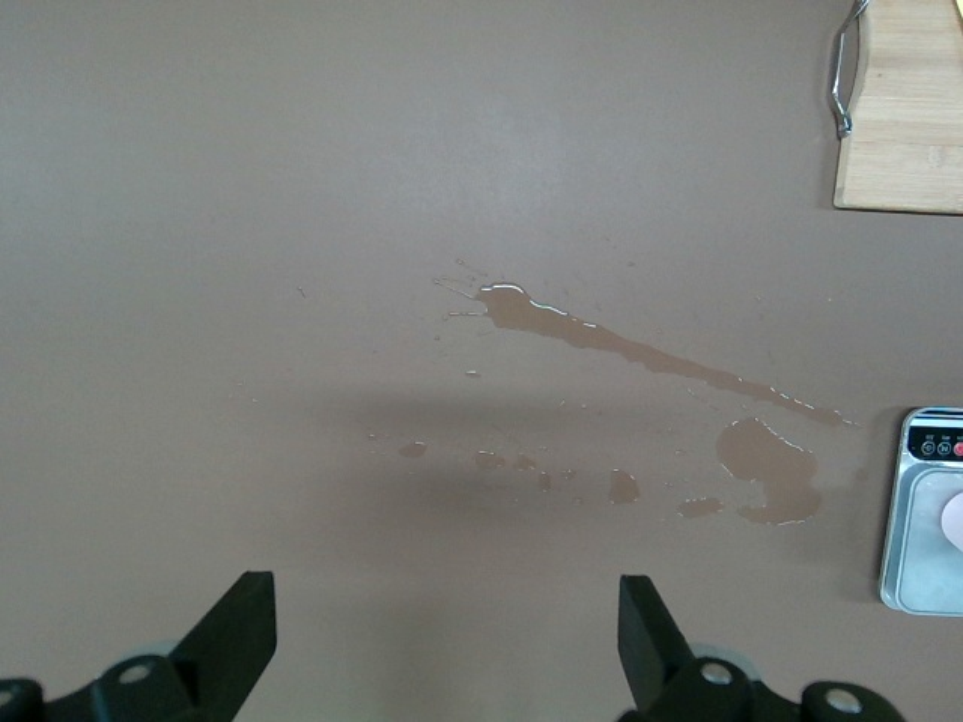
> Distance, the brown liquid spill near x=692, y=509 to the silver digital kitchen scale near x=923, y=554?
21.1 cm
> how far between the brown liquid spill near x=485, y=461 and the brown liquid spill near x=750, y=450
25.7 cm
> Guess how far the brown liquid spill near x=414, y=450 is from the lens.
57.3 cm
